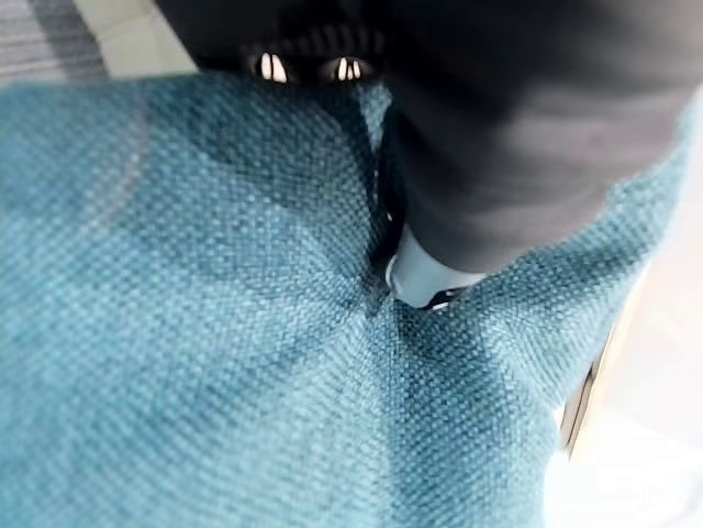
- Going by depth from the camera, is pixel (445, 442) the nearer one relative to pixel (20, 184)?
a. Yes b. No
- b. No
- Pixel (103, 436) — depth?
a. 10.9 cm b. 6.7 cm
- b. 6.7 cm
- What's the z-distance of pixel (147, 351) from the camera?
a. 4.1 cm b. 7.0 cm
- b. 7.0 cm
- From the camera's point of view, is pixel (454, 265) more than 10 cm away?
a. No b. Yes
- a. No
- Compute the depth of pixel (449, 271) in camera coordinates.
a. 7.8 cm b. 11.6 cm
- a. 7.8 cm
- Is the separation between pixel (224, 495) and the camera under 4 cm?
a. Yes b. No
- b. No
